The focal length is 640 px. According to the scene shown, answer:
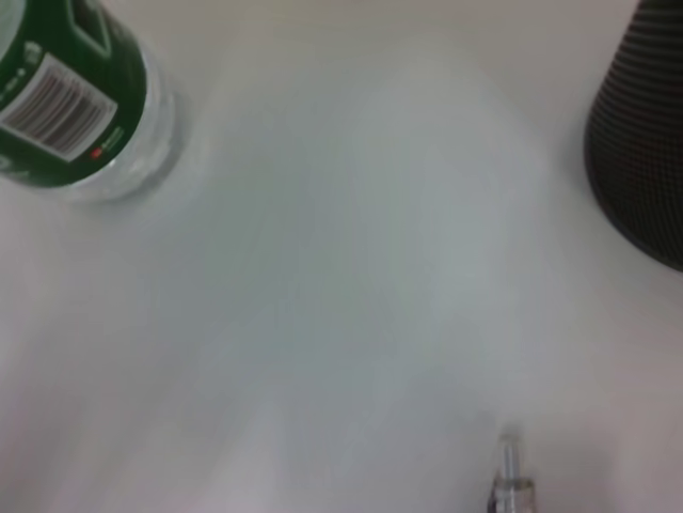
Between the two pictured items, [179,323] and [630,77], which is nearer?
[630,77]

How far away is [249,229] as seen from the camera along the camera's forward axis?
0.685ft

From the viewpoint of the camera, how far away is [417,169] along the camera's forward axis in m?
0.201

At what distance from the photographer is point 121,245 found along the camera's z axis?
0.709 ft

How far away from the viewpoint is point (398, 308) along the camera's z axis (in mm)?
195

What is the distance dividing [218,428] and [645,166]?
140mm

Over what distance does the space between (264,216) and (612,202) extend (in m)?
0.105

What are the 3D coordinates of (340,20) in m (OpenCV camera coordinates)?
(-0.003, -0.079, 0.218)

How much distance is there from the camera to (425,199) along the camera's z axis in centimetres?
19.9

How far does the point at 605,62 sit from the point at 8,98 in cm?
16.3

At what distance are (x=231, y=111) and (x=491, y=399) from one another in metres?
0.125

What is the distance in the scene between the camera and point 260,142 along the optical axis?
0.702 feet

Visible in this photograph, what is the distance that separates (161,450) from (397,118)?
5.01 inches

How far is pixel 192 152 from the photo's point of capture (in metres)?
0.218

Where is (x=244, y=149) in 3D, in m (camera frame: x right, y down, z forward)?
(-0.034, -0.036, 0.215)

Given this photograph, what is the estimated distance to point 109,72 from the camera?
169 mm

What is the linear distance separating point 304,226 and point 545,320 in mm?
78

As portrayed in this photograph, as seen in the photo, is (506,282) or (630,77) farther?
(506,282)

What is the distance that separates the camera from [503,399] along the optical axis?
7.26 inches

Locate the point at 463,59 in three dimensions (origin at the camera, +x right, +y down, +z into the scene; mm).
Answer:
(36, -63, 206)
